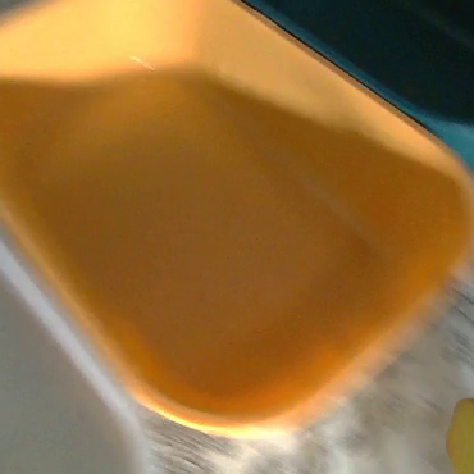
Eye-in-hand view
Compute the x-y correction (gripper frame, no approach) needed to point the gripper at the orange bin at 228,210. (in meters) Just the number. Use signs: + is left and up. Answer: -0.019, -0.029
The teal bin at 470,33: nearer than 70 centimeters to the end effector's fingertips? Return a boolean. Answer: true
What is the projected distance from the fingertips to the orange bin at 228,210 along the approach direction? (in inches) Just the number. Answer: 7.3
